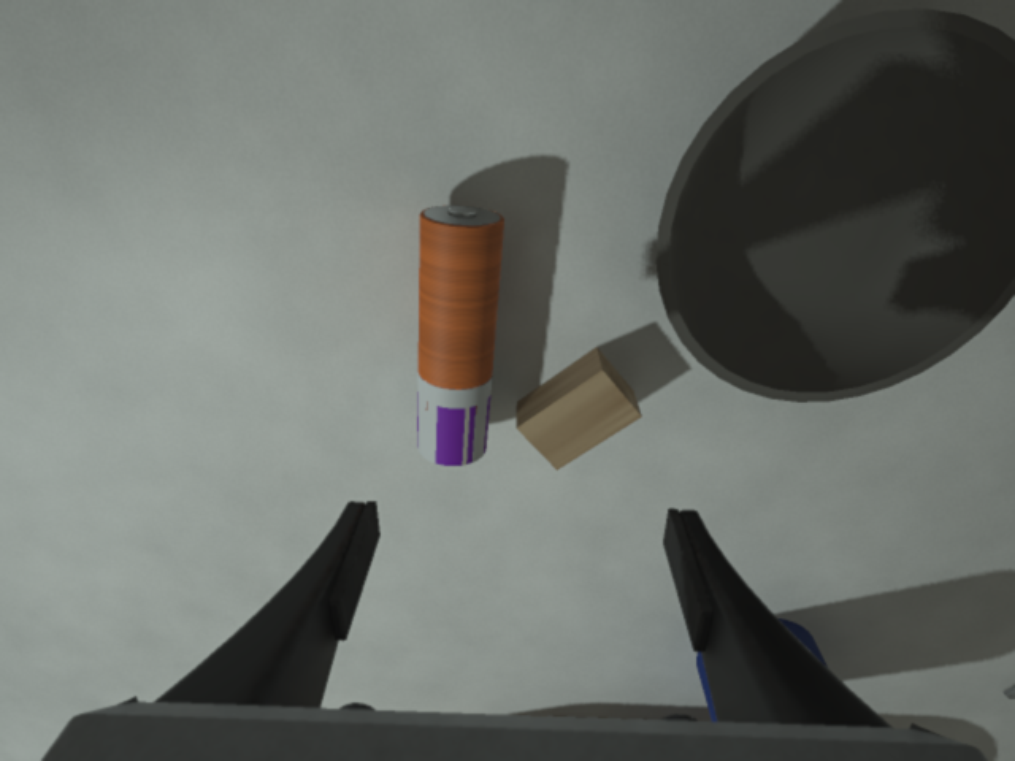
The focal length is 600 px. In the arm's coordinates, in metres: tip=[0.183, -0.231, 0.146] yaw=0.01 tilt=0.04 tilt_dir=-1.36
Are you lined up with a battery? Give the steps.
Battery: at (457, 330)
Where the gripper would land: (522, 377)
Error right in the picture: about -0.017 m
Error up in the picture: about 0.024 m
Picture right, in the arm's axes = (cos(yaw), sin(yaw)) = (cos(0.01), sin(0.01)) = (1.000, 0.010)
Picture up, in the arm's axes = (-sin(yaw), cos(yaw)) = (-0.010, 1.000)
Move = error right * picture right + error up * picture up = -0.017 * (1.000, 0.010) + 0.024 * (-0.010, 1.000) = (-0.017, 0.024) m
Target = tip + move = (0.183, -0.231) + (-0.017, 0.024) = (0.166, -0.207) m
Distance to move = sqrt((-0.017)^2 + 0.024^2) = 0.029 m
Lined up (within 0.02 m)? 0.029 >= 0.02, so no
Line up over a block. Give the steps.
Block: at (576, 409)
Where the gripper would land: (522, 377)
Error right in the picture: about 0.015 m
Error up in the picture: about -0.002 m
Picture right, in the arm's axes = (cos(yaw), sin(yaw)) = (cos(0.01), sin(0.01)) = (1.000, 0.010)
Picture up, in the arm's axes = (-sin(yaw), cos(yaw)) = (-0.010, 1.000)
Move = error right * picture right + error up * picture up = 0.015 * (1.000, 0.010) + (-0.002) * (-0.010, 1.000) = (0.015, -0.002) m
Target = tip + move = (0.183, -0.231) + (0.015, -0.002) = (0.198, -0.233) m
Distance to move = sqrt(0.015^2 + (-0.002)^2) = 0.015 m
Lined up before moving (within 0.02 m)? 0.015 < 0.02, so yes
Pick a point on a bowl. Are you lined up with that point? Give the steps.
Bowl: at (847, 208)
Where the gripper would land: (522, 377)
Error right in the picture: about 0.081 m
Error up in the picture: about 0.052 m
Picture right, in the arm's axes = (cos(yaw), sin(yaw)) = (cos(0.01), sin(0.01)) = (1.000, 0.010)
Picture up, in the arm's axes = (-sin(yaw), cos(yaw)) = (-0.010, 1.000)
Move = error right * picture right + error up * picture up = 0.081 * (1.000, 0.010) + 0.052 * (-0.010, 1.000) = (0.080, 0.053) m
Target = tip + move = (0.183, -0.231) + (0.080, 0.053) = (0.263, -0.178) m
Distance to move = sqrt(0.080^2 + 0.053^2) = 0.096 m
Lined up (within 0.02 m)? 0.096 >= 0.02, so no
